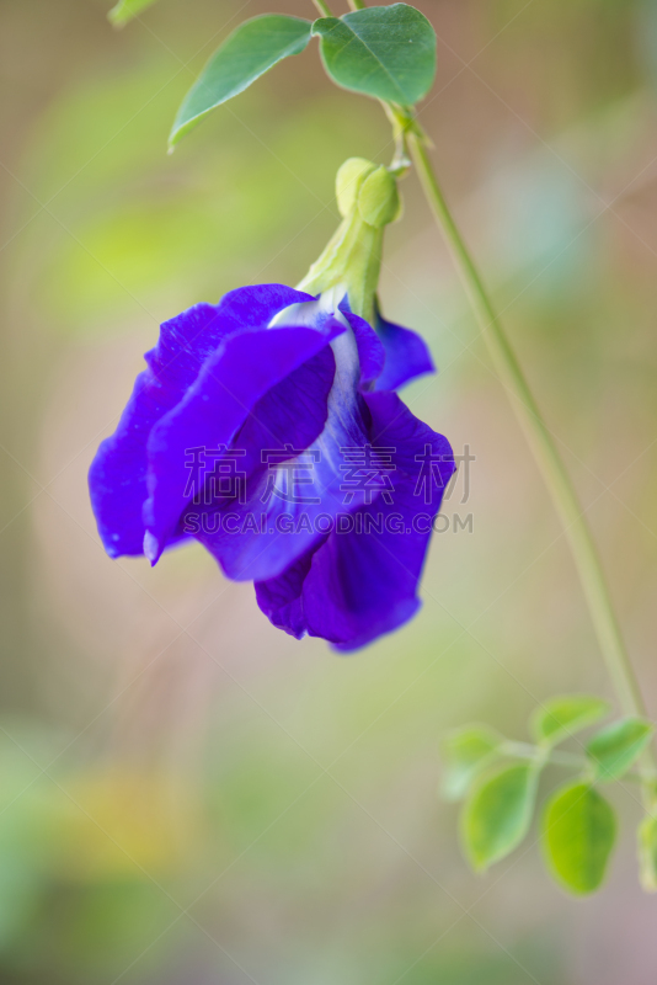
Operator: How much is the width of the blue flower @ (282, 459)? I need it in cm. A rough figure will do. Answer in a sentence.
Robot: Edge to edge, the blue flower @ (282, 459) spans 4 cm.
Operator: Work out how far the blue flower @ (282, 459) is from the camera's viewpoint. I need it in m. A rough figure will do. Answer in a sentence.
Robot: The estimated depth of the blue flower @ (282, 459) from the camera is 0.12 m.
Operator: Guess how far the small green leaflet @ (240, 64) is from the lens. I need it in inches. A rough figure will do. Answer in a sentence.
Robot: Looking through the camera, the small green leaflet @ (240, 64) is about 5 in away.
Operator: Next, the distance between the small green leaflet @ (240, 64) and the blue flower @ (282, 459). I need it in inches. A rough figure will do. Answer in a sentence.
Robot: distance from the small green leaflet @ (240, 64) to the blue flower @ (282, 459) is roughly 2 in
